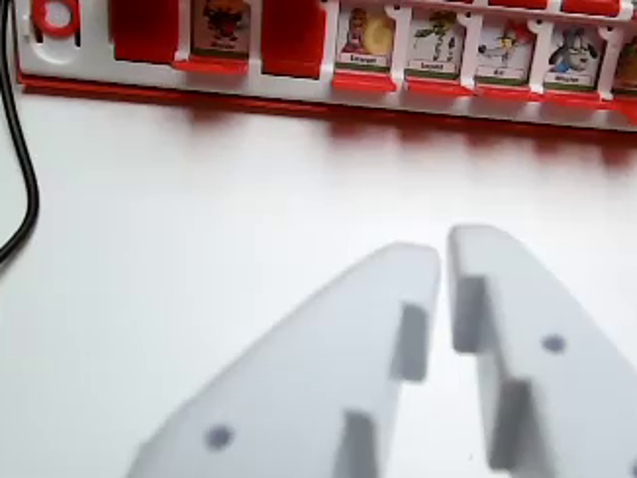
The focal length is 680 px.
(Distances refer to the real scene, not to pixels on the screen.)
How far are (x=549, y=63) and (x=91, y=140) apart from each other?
0.205m

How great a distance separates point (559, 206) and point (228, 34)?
0.166 m

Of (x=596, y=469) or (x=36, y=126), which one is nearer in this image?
(x=596, y=469)

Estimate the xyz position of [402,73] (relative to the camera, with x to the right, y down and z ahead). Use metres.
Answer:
(0.037, -0.074, 0.295)

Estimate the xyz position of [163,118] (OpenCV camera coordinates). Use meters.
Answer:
(-0.069, -0.054, 0.306)

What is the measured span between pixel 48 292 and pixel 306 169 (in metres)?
0.114

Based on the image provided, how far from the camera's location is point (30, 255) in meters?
0.281

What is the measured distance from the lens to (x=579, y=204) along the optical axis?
297mm

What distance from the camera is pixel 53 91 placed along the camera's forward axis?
309mm

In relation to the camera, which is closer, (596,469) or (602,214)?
(596,469)

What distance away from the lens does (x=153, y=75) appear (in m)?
0.298

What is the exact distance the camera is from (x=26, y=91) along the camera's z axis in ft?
1.013

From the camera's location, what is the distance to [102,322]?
27.2 centimetres

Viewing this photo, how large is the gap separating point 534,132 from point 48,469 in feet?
0.788

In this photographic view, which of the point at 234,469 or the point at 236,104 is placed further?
the point at 236,104

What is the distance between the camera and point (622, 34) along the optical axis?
0.283 meters

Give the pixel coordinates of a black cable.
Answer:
(20,151)

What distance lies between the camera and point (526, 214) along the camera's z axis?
0.964 feet
